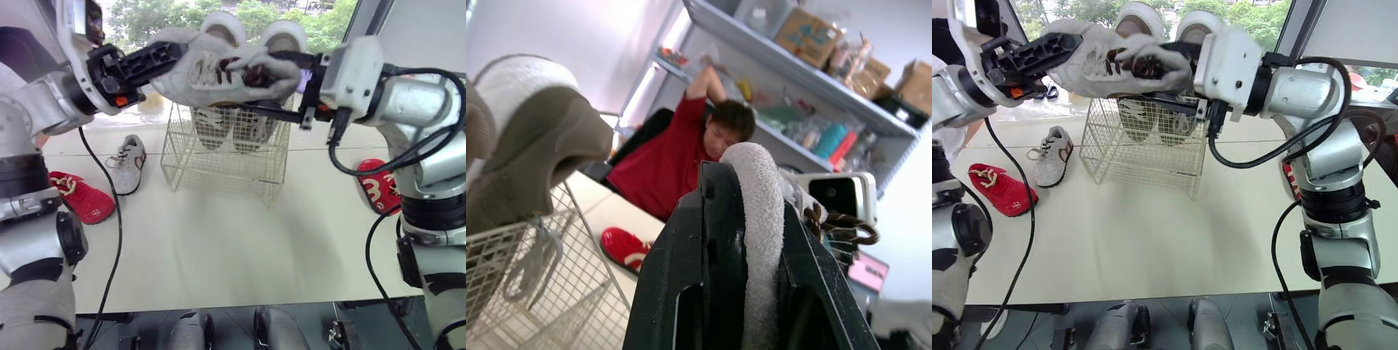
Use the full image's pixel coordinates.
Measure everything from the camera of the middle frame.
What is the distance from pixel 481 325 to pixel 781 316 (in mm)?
358

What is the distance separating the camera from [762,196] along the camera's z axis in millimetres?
68

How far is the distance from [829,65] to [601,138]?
4.654ft

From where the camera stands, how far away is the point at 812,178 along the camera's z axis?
0.230 meters

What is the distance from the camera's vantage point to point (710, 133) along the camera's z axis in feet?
3.688

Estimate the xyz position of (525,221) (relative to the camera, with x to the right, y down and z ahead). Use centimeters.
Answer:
(-14.2, 3.8, 23.1)

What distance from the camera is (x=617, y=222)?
2.061ft

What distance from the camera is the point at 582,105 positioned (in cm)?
22.8

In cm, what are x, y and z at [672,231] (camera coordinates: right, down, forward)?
(-0.7, 1.4, 7.0)

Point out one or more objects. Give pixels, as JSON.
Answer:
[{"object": "red shirt", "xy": [678, 153]}]

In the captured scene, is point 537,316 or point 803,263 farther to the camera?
point 537,316

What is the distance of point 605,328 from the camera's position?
367 mm

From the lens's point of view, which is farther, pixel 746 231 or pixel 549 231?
pixel 549 231

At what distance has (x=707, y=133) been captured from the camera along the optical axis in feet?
3.741

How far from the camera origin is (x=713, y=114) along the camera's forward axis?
1.112 metres

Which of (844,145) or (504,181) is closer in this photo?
(504,181)

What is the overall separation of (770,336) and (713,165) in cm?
4.6

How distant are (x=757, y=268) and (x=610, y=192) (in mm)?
707
